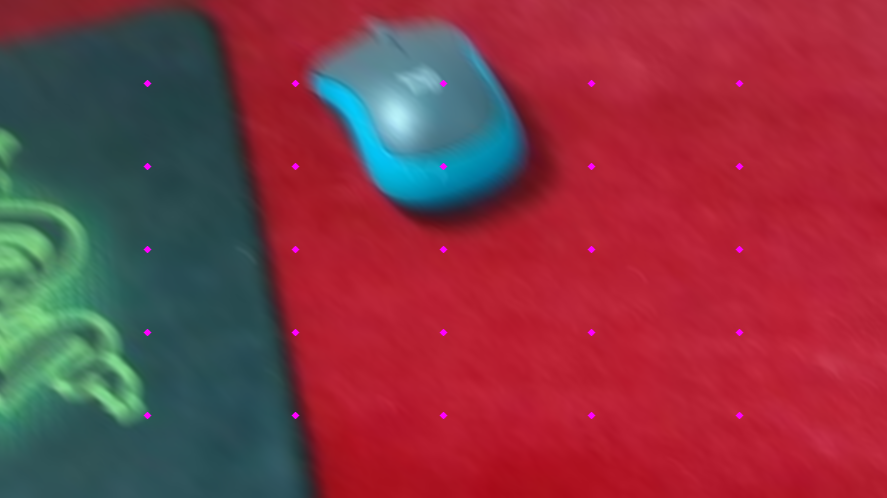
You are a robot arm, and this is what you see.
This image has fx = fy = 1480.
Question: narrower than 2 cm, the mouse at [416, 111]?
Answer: No.

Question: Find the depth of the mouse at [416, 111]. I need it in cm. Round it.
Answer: Roughly 45 cm.

